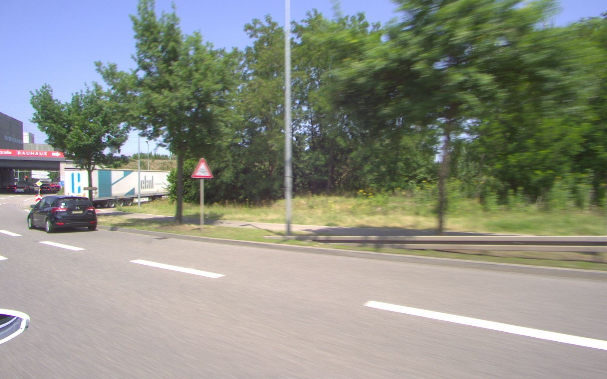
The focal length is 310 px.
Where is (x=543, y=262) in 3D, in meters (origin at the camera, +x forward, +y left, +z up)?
(6.41, -4.94, -1.34)

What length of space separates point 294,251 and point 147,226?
8472mm

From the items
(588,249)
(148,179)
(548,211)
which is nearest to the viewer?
(588,249)

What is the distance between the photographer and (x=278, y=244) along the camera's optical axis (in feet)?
30.4

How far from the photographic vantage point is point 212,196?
29657 mm

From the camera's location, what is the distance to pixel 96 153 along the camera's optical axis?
19040mm

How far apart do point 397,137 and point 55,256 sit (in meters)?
10.3

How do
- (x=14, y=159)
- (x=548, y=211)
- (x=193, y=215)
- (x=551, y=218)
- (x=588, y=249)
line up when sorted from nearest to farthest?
1. (x=588, y=249)
2. (x=551, y=218)
3. (x=548, y=211)
4. (x=193, y=215)
5. (x=14, y=159)

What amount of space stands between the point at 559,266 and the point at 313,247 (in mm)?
5393

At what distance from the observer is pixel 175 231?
12.3 metres

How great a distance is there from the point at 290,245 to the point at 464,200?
11468 millimetres

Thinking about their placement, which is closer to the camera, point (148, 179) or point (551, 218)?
point (551, 218)

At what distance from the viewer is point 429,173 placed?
26.9 metres

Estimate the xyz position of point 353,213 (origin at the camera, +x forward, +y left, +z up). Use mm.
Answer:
(15601, -2482, -883)

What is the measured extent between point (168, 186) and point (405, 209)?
2731 cm

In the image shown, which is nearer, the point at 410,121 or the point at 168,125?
the point at 410,121

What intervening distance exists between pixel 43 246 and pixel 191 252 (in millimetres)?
4951

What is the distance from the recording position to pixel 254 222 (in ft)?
50.5

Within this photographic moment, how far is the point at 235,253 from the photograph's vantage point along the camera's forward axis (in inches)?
336

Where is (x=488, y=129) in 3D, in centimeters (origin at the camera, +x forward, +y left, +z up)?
(1532, -914, 315)

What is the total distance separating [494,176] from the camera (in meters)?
16.1

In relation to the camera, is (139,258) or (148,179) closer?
(139,258)

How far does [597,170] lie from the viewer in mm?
13104
